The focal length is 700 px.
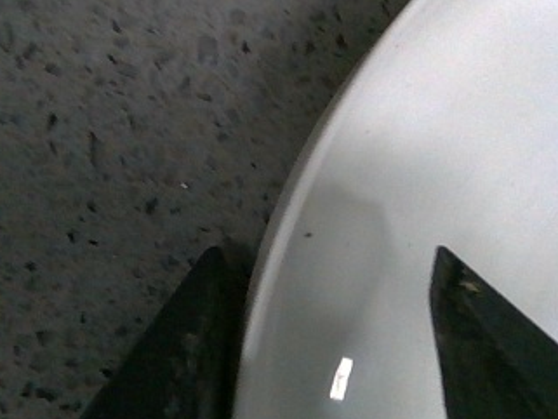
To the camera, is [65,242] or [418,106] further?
[418,106]

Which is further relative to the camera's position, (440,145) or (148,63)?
(440,145)

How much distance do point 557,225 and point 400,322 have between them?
0.036m

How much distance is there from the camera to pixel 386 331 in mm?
111

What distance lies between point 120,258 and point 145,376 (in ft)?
0.068

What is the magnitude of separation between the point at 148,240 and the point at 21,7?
0.112 ft

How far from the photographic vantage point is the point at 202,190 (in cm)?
9.6

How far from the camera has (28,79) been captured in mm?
84

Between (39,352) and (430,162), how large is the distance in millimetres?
65

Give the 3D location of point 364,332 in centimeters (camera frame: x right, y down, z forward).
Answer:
(1.3, 1.9, 10.9)

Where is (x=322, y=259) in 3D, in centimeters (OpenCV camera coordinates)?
(0.6, 0.7, 10.5)

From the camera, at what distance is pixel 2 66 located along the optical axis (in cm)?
8.3

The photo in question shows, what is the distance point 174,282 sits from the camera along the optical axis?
96 mm

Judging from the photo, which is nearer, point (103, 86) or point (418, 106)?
point (103, 86)

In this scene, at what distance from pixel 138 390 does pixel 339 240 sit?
0.042m

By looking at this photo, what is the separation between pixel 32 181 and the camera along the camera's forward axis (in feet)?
0.283

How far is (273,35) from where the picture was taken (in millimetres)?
98

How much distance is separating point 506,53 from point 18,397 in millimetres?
91

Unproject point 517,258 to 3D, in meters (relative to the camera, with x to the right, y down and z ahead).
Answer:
(0.041, 0.008, 0.122)

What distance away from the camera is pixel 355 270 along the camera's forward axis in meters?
0.107

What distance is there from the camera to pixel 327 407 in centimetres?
10.8
